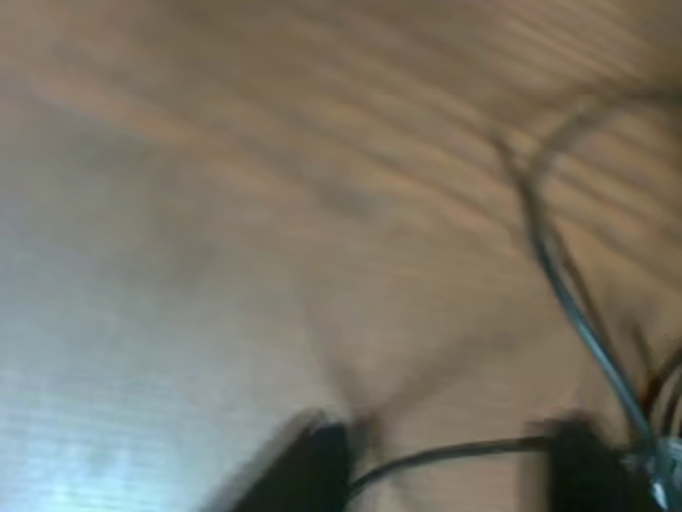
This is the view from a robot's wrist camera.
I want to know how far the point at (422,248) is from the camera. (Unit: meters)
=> About 0.263 m from the camera.
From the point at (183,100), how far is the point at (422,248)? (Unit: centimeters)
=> roughly 9.9 cm
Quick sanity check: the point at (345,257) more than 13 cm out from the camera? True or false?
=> True
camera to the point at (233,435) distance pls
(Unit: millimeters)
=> About 253 mm.
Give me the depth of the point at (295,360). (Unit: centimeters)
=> The depth is 25.5 cm.
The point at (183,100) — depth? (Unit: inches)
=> Estimated at 9.1 in.
